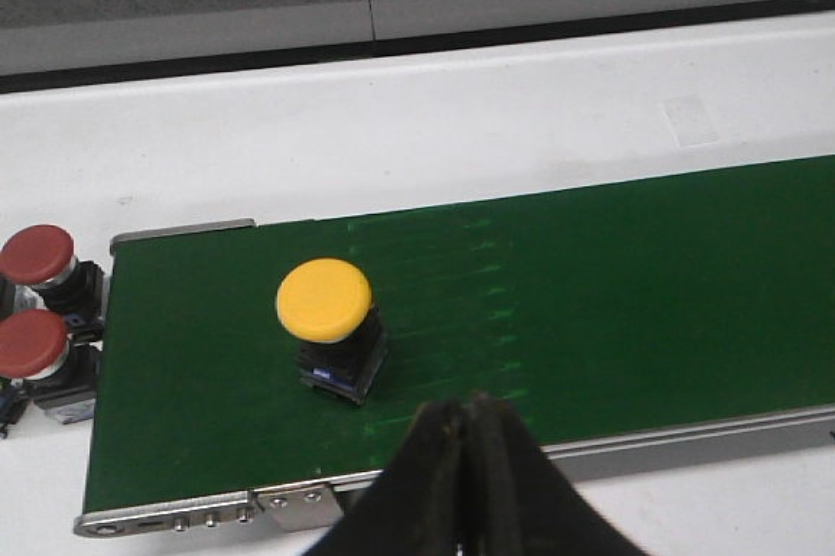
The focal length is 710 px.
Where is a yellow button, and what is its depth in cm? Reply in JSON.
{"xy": [325, 295], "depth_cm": 29.1}
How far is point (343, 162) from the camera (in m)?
0.505
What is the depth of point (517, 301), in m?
0.368
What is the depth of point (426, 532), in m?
0.077
